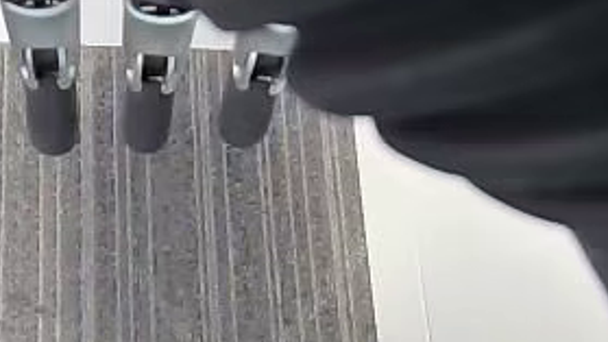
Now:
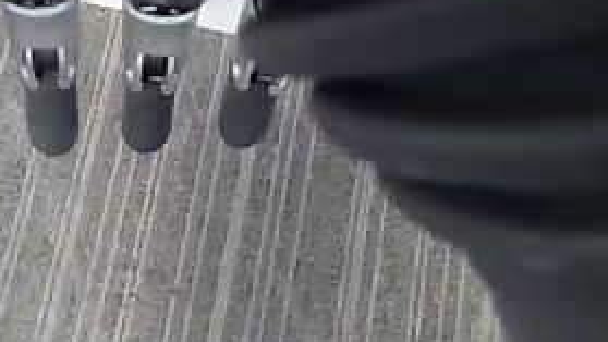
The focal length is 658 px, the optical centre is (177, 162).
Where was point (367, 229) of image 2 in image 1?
[214, 208]
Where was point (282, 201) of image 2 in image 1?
[128, 198]
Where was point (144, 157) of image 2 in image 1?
out of view
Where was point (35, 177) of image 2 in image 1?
out of view
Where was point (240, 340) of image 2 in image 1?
out of view
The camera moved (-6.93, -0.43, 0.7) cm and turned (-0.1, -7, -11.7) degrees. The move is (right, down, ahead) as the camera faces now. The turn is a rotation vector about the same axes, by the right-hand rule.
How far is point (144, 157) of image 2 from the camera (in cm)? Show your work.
Same point in image 1: out of view, so can't triangulate
Depth by eye ≈ 60.0 cm
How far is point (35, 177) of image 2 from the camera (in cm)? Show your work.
Same point in image 1: out of view, so can't triangulate
Depth by eye ≈ 59.3 cm
